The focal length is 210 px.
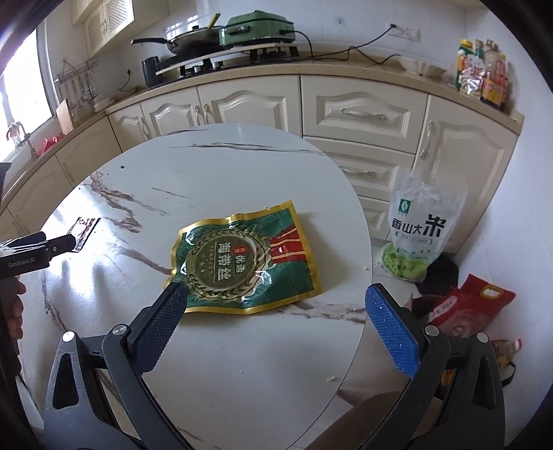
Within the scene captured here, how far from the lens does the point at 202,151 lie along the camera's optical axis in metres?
0.309

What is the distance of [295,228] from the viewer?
0.168 m

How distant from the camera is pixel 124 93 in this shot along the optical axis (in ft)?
3.886

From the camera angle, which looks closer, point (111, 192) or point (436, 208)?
point (111, 192)

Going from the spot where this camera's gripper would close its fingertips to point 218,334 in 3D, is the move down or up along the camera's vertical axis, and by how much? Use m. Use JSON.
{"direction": "down", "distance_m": 0.037}

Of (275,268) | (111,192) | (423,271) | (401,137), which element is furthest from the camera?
(423,271)

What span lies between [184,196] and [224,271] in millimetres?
126

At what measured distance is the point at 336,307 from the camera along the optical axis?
12.7cm

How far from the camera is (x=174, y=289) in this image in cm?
9.4

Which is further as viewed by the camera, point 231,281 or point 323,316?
point 231,281

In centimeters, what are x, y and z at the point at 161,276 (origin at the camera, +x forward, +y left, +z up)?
(15.6, 9.5, -4.6)

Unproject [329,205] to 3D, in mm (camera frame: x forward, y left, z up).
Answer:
(196, -52, 16)

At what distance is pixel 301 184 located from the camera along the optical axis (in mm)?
224

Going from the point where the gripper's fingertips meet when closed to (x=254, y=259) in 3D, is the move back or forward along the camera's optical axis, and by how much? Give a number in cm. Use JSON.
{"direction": "forward", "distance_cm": 2.6}

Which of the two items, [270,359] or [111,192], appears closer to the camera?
[270,359]

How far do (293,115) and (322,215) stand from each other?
1.896 feet

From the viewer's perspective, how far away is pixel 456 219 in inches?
21.33

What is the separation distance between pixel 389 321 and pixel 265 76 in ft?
2.344

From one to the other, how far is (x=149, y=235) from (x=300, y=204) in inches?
6.14

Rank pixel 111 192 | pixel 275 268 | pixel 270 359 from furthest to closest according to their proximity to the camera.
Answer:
pixel 111 192 → pixel 275 268 → pixel 270 359

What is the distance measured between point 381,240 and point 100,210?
1.004m

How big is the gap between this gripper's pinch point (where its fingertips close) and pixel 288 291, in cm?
1.3

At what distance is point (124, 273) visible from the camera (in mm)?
159

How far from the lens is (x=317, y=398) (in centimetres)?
8.7

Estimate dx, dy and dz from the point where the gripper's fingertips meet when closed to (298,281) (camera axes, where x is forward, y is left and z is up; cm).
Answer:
(0.7, -1.5, -0.3)

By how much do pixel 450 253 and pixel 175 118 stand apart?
139.4 centimetres

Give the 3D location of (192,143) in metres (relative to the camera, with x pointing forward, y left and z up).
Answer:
(0.339, 0.145, 0.138)
